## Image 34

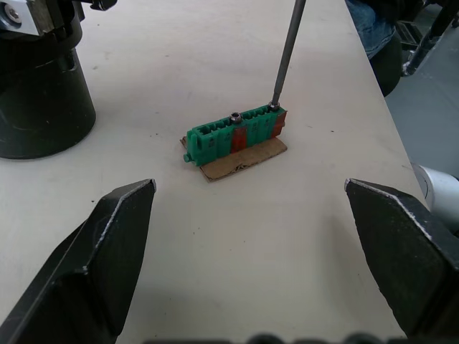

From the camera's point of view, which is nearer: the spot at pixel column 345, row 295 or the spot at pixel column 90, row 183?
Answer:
the spot at pixel column 345, row 295
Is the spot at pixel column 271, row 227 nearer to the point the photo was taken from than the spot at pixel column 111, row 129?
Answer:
yes
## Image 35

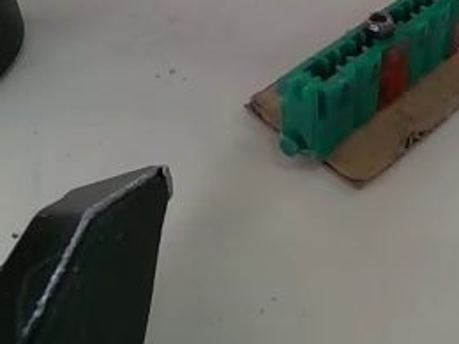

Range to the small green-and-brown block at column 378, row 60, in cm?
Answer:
11.7 cm
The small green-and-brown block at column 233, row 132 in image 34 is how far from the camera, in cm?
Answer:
11.9 cm
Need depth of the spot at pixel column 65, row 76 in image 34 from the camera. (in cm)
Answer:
10.6 cm
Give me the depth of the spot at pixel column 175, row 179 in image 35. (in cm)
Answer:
12.0 cm
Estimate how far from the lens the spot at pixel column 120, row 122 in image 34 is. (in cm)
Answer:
13.8 cm
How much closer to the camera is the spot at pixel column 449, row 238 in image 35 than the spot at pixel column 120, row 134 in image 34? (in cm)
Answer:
2.5 cm
